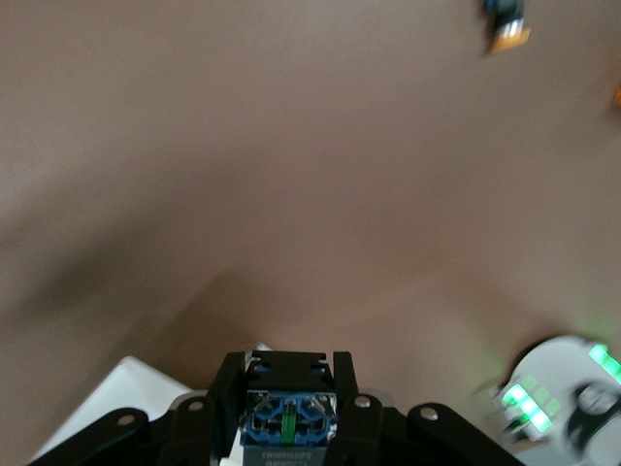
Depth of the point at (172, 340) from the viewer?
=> Its depth is about 530 millimetres.
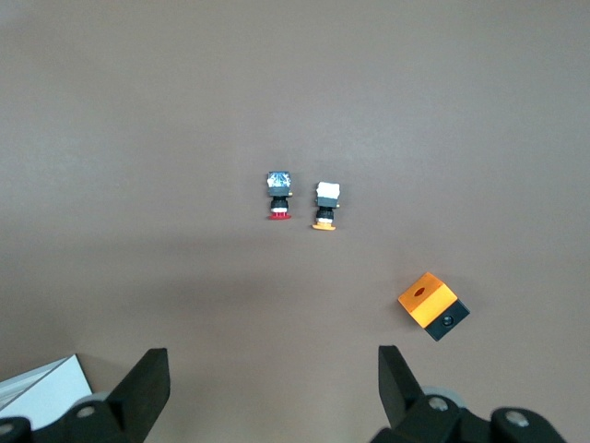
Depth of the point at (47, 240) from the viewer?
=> Its depth is about 621 millimetres.
